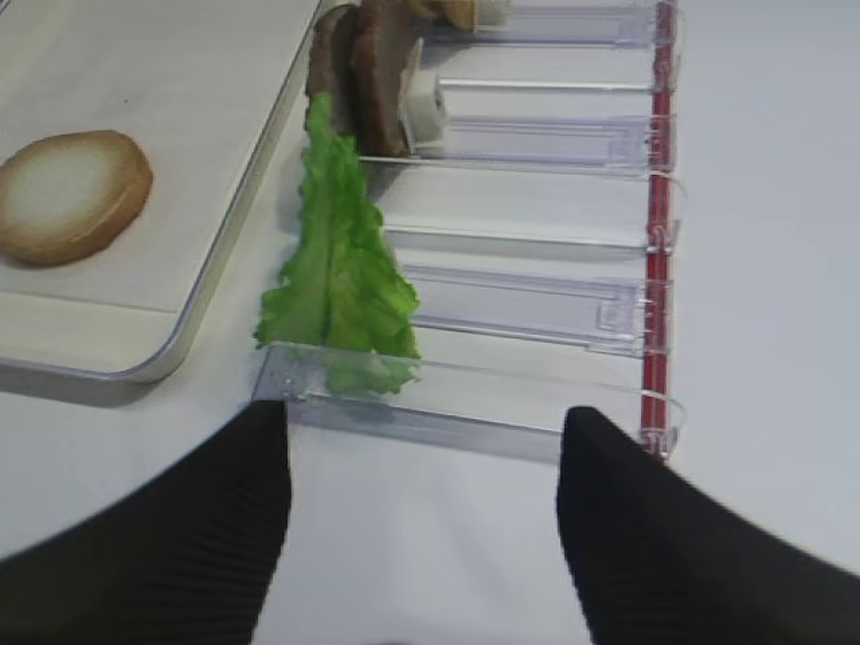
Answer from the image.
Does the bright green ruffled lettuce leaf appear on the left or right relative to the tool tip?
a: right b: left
b
